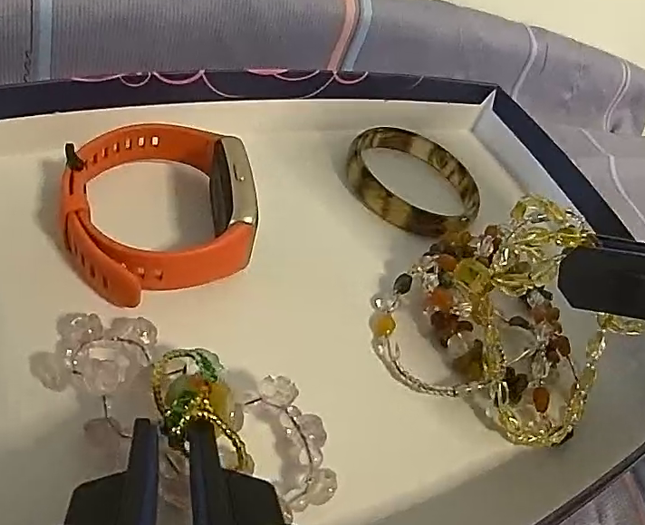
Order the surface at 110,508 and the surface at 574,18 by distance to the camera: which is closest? It looks like the surface at 110,508 is nearer.
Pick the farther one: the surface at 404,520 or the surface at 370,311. I think the surface at 370,311.
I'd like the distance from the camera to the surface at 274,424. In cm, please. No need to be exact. Maybe 15 centimetres.
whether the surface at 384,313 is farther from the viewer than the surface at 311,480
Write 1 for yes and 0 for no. 1
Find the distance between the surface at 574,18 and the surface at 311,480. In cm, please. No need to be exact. Best guess: 44 centimetres.
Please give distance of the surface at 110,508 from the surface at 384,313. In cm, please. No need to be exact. I'd say 12 centimetres.
